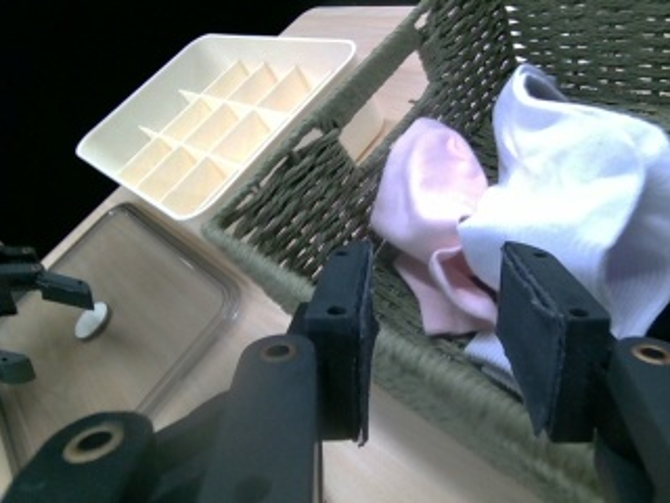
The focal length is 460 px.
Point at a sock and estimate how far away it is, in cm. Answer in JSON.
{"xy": [432, 183], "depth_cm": 25.3}
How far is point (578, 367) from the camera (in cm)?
7.3
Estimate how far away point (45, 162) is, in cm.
112.0
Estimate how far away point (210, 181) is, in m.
0.418
